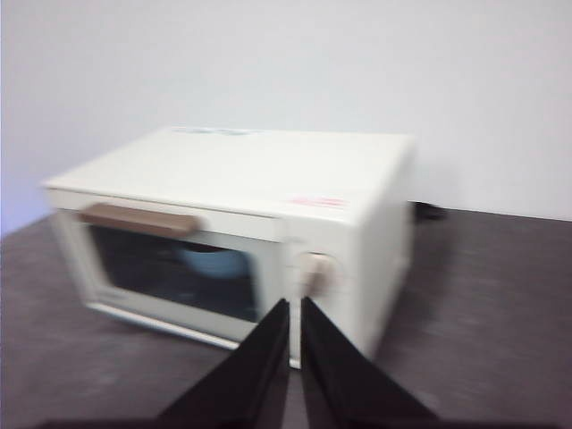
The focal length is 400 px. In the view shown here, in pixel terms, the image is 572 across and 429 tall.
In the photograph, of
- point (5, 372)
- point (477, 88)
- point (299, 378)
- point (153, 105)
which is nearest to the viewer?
point (299, 378)

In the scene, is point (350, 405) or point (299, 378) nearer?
point (350, 405)

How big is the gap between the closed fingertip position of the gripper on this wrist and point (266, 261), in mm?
233

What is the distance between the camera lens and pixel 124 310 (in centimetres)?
50.2

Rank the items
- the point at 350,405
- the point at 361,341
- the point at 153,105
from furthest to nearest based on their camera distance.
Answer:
1. the point at 153,105
2. the point at 361,341
3. the point at 350,405

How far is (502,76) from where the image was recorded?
579 millimetres

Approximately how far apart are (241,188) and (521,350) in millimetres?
340

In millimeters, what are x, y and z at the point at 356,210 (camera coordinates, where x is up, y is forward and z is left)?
(2, 310, -49)

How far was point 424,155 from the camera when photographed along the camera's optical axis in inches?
26.69

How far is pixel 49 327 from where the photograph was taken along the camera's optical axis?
1.764 ft

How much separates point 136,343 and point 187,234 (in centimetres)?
22.9

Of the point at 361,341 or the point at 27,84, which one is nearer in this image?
the point at 361,341

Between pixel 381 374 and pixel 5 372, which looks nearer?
pixel 381 374

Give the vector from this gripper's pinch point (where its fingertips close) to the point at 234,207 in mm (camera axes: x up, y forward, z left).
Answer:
(34, 215, 50)

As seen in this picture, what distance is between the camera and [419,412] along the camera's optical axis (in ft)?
0.222

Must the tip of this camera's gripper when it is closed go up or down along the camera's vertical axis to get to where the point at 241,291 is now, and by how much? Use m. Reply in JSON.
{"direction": "down", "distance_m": 0.049}

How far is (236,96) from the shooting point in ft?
2.472

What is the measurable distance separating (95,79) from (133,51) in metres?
0.152

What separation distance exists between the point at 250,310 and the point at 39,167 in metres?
0.969

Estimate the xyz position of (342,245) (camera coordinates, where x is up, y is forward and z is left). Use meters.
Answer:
(-0.025, 0.307, -0.038)

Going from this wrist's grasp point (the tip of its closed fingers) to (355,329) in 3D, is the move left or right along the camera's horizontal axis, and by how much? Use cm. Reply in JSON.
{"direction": "right", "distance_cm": 5.2}

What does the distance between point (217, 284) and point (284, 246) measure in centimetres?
12.2

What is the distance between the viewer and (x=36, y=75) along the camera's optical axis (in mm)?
933

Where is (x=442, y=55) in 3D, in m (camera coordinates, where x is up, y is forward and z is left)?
(0.232, 0.596, -0.220)

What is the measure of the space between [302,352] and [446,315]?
1.400ft

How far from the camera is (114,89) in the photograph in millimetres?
859

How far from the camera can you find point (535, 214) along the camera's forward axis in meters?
0.654
